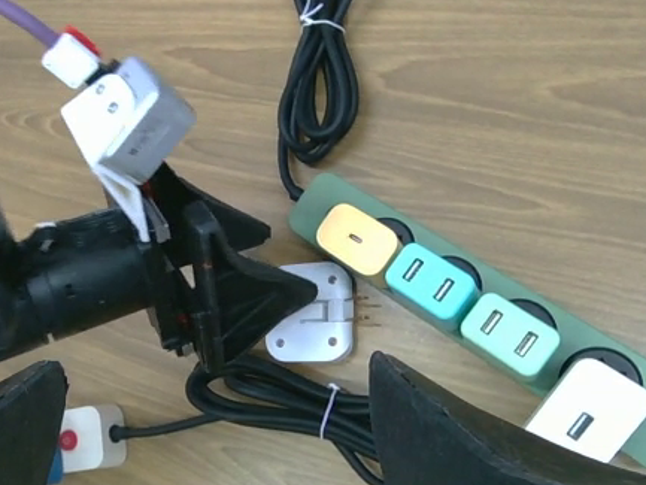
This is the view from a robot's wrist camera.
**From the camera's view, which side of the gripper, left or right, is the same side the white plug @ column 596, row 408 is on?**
right

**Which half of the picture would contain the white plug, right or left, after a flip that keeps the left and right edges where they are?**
right

